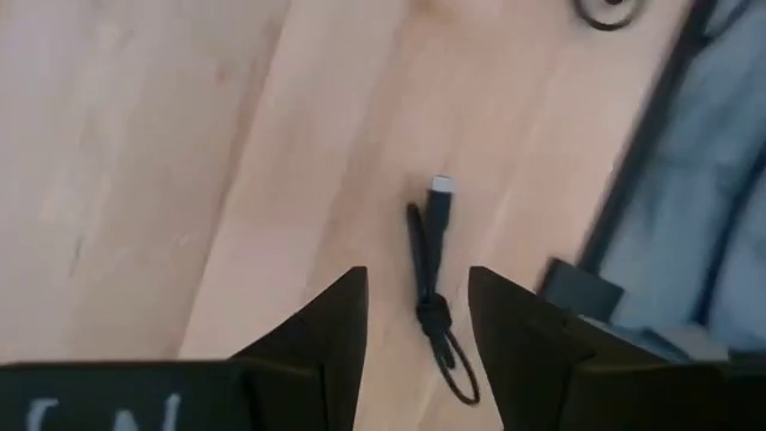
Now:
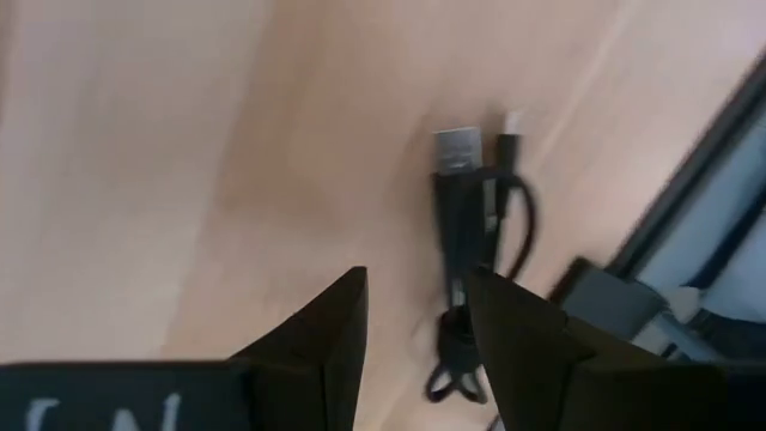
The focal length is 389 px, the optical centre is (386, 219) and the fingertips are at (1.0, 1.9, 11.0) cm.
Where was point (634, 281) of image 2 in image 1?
[599, 277]
